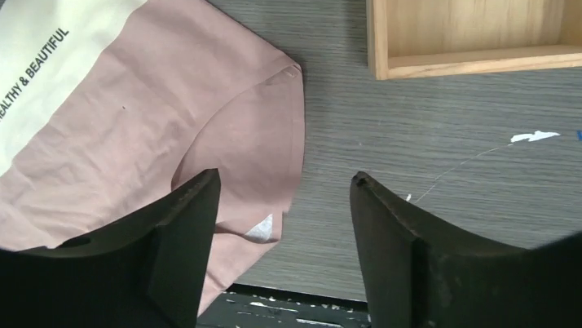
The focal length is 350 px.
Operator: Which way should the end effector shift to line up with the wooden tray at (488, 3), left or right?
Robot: right
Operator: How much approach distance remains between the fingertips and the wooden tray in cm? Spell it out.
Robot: eleven centimetres
